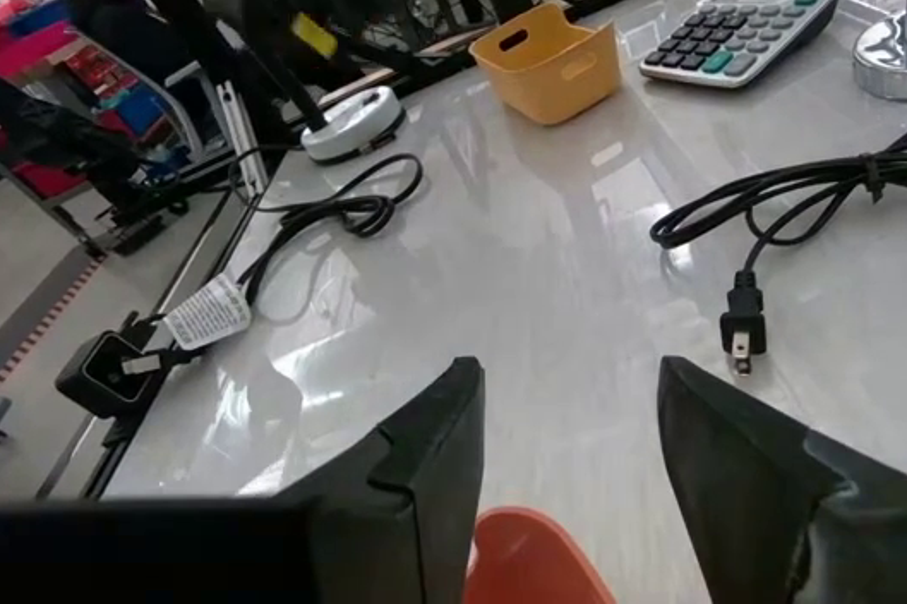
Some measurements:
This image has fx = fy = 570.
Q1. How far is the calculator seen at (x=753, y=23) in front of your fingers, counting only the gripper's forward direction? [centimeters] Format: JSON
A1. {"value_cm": 40.2}

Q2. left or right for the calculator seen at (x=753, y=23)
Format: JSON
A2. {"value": "right"}

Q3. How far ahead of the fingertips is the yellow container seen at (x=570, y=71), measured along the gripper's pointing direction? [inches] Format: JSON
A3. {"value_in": 16.0}

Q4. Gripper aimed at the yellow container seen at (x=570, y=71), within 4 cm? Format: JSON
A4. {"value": false}

